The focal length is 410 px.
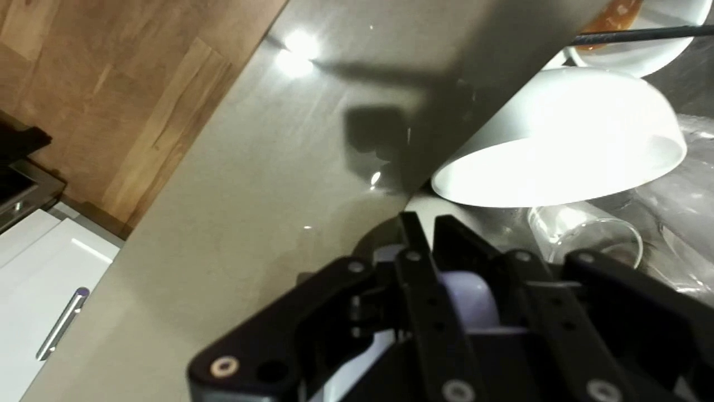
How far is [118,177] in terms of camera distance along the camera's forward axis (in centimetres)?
125.8

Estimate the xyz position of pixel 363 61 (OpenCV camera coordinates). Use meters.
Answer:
(0.001, -0.057, 0.166)

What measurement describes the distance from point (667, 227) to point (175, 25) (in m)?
1.11

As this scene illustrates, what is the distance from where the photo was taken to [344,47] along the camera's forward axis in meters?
0.16

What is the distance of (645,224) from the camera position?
374mm

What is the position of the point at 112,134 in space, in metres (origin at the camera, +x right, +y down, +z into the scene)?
(-0.719, -0.197, 1.190)

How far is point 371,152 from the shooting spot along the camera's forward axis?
185 mm

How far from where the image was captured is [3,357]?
36.33 inches

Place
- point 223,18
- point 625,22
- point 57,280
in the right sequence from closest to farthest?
point 625,22, point 223,18, point 57,280

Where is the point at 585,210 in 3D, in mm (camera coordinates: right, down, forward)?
(195, 7, 352)

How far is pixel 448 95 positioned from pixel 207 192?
0.398ft

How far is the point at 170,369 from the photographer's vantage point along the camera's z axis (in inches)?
10.31

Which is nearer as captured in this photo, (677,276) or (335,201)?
(335,201)

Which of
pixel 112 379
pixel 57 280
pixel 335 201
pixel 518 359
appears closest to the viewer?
pixel 518 359

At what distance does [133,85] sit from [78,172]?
36.1 cm

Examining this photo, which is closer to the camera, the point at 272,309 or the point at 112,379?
the point at 272,309

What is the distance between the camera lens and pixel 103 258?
1.21 m

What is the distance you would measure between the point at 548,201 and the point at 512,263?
26.7 centimetres

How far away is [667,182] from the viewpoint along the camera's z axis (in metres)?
0.29

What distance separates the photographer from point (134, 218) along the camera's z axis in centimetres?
133.0

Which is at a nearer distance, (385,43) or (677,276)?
(385,43)

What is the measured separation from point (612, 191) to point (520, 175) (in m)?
0.07
